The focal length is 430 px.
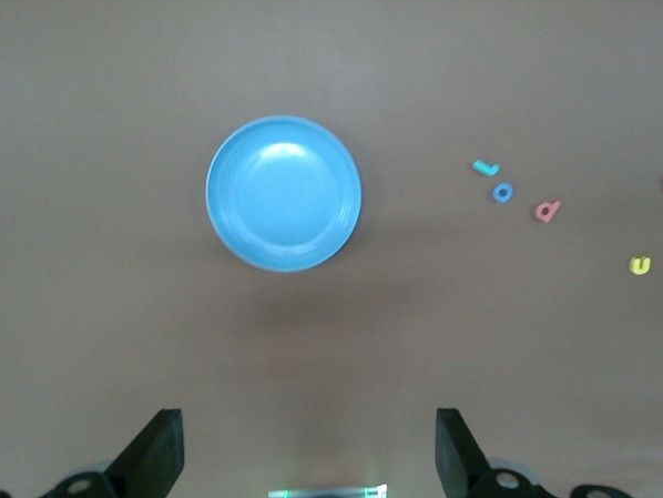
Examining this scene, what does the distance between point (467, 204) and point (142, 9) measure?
1.557 ft

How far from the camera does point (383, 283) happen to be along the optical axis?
60.6 cm

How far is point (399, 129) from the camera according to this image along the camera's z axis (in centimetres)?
55.8

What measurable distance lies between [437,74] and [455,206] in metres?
0.171

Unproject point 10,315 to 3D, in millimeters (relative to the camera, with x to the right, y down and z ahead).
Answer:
(-454, 94, 608)

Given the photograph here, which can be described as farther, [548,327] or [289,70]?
[548,327]

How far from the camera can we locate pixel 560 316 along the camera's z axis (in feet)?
2.044

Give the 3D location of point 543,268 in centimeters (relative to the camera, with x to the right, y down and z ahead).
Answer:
(30.3, 2.9, 60.6)

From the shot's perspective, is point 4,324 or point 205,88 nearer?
point 205,88

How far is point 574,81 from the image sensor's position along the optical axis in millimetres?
546

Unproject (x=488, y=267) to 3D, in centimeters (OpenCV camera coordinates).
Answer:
(22.2, 2.7, 60.4)

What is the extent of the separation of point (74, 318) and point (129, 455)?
584 mm

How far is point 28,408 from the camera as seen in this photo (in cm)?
64.4

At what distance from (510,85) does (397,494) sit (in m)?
0.639

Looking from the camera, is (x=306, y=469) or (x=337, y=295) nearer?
(x=337, y=295)

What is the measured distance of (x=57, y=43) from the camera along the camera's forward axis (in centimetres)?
52.7

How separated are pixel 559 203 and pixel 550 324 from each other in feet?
0.590

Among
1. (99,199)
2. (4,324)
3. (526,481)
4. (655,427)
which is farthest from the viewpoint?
(655,427)

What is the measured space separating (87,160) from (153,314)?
0.224 m

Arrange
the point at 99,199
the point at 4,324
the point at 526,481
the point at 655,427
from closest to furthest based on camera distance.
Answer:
the point at 526,481, the point at 99,199, the point at 4,324, the point at 655,427

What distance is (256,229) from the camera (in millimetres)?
577

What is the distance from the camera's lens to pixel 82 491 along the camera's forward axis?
0.329 feet

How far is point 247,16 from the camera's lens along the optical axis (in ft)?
1.716
